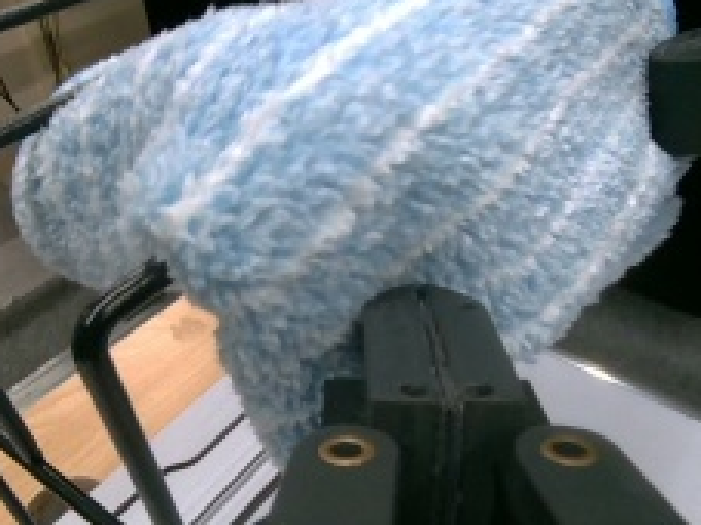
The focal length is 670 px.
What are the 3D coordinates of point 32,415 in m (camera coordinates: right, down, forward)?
(-0.204, 0.098, 0.420)

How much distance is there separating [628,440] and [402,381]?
350mm

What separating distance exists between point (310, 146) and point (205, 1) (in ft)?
4.091

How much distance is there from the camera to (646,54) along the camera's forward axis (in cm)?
15.0

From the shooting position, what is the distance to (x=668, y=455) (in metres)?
0.370

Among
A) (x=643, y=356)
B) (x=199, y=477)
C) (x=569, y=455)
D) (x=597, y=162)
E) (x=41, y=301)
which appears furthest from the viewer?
(x=41, y=301)

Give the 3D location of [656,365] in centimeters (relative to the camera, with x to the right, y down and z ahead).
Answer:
(54.4, 18.5, 117.9)

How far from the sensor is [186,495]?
351mm

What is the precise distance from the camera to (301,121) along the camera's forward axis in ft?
0.349

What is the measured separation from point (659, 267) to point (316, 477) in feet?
4.239

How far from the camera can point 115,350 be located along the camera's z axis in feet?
1.526

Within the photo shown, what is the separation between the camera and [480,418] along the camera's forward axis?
7.3 cm

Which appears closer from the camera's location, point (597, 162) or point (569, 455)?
point (569, 455)

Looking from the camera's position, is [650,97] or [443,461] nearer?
[443,461]

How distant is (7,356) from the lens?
1.253 meters

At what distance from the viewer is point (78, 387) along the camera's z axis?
0.436 metres

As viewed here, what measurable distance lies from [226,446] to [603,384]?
0.236 metres

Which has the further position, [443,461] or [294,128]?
[294,128]

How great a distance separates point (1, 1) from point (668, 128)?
136.1cm

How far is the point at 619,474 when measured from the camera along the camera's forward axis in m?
0.060

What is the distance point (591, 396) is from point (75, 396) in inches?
12.94

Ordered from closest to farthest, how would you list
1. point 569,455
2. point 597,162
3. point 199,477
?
1. point 569,455
2. point 597,162
3. point 199,477

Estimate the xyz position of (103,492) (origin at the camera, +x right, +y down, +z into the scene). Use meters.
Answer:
(-0.135, 0.125, 0.355)
